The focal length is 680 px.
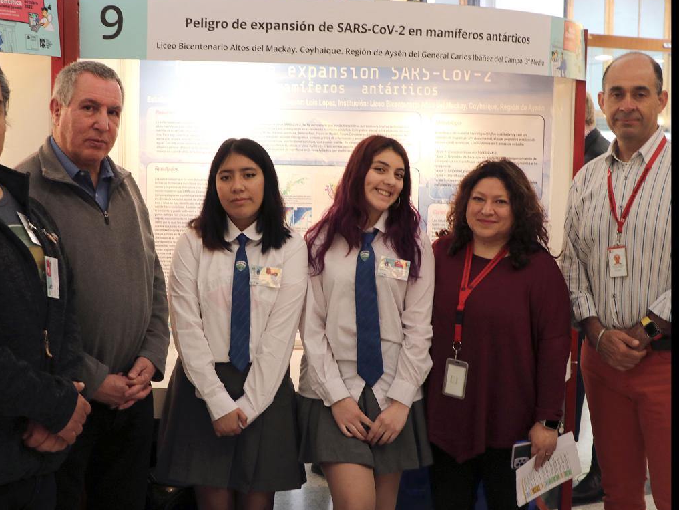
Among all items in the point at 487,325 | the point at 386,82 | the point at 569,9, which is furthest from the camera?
the point at 569,9

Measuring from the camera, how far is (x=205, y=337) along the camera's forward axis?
2460 millimetres

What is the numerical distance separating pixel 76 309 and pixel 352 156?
116 cm

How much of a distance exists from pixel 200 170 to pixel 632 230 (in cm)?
185

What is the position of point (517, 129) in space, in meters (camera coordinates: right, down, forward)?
(0.84, -0.59, 3.22)

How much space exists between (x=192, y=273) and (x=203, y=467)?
0.71 m

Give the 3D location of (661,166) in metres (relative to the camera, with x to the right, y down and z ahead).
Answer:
(1.22, -0.34, 2.58)

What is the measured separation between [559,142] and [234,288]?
68.6 inches

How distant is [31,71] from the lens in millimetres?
2860

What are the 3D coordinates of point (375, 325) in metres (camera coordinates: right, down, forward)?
(0.13, 0.26, 2.48)

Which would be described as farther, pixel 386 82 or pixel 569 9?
pixel 569 9

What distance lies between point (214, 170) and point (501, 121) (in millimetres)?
1439

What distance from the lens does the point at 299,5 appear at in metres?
2.85

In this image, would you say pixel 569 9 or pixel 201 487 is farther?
pixel 569 9

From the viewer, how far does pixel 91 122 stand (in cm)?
232

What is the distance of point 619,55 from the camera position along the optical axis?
2.63m

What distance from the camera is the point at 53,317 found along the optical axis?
1.84m

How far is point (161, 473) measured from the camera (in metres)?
2.52

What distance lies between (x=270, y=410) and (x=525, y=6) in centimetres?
914

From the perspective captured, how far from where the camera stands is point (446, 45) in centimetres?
293

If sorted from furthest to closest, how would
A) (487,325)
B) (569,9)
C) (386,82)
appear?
(569,9)
(386,82)
(487,325)

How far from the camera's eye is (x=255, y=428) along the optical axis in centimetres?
248
